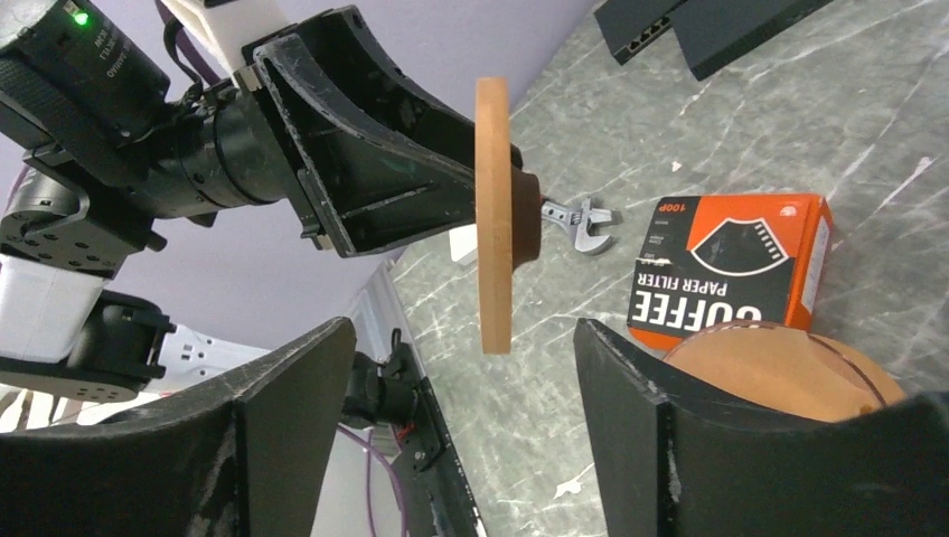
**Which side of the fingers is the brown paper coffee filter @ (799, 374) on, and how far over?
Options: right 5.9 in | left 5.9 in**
right 5.9 in

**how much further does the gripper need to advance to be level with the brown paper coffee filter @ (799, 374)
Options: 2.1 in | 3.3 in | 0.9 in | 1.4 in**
0.9 in

